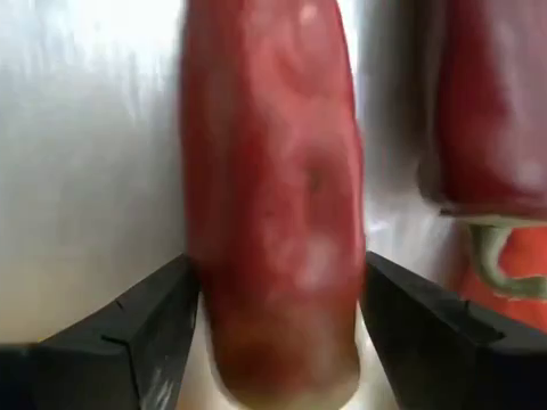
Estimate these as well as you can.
Compute the depth of the surface at <311, 62> in camera coordinates. Tell me briefly.
The surface at <311, 62> lies at roughly 8.3 centimeters from the camera.
In this photo, does the surface at <458, 327> lie less than 3 centimeters from the point the shot was taken from? Answer yes or no.
No.
Check whether the distance from the camera to the surface at <394, 316> exceeds 5 centimeters. Answer yes or no.
Yes.
The surface at <313, 305> from the surface at <480, 212>, distance? Tell me briefly.
The surface at <480, 212> lies at a distance from the surface at <313, 305> of about 4.7 centimeters.
Does the surface at <480, 212> lie beyond 6 centimeters of the camera? Answer yes or no.
Yes.
Estimate the camera's range to the surface at <332, 378>. Tell me briefly.
Measured from the camera, the surface at <332, 378> is 8.9 centimeters away.
The surface at <401, 312> is how far from the camera? Tell me briefly.
The range from the camera to the surface at <401, 312> is 8.2 centimeters.
